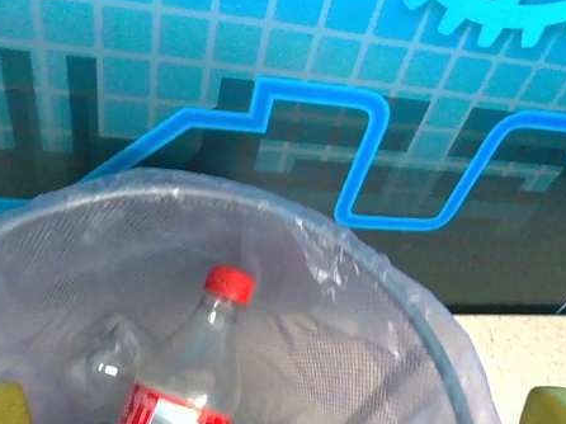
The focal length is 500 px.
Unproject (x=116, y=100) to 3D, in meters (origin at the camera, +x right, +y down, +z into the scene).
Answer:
(-0.125, -0.083, 0.367)

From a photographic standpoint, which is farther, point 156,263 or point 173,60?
point 173,60

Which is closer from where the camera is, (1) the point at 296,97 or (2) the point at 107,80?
(2) the point at 107,80

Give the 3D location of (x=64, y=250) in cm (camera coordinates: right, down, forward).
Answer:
(-12.2, 2.2, 26.9)

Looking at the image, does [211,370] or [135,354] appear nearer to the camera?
[211,370]

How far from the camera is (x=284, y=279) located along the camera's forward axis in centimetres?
30.0

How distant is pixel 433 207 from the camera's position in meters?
0.508

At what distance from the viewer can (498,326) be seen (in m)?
0.649

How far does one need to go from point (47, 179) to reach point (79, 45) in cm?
12.6

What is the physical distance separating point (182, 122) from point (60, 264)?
0.530ft

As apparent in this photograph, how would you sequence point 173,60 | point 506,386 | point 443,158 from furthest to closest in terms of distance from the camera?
point 506,386 → point 443,158 → point 173,60

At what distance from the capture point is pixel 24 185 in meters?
0.405

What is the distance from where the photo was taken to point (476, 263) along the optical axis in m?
0.588

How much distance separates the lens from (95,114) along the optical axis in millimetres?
371

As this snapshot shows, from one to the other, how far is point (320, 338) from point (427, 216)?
0.825 ft

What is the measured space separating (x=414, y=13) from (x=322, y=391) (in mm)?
273

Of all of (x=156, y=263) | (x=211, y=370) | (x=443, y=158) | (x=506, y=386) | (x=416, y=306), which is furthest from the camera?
(x=506, y=386)

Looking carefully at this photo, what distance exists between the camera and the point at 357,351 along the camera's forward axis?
292mm

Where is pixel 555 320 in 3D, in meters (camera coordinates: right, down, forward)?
(0.373, 0.149, 0.681)

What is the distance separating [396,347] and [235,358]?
0.099 meters

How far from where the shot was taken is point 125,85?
360 mm

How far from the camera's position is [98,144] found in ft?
1.281

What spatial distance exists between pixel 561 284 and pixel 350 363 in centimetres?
47.5
